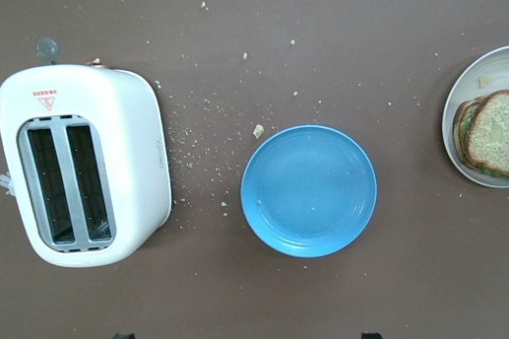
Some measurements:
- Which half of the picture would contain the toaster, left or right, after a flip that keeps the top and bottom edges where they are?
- Right.
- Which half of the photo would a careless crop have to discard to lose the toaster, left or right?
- Left.
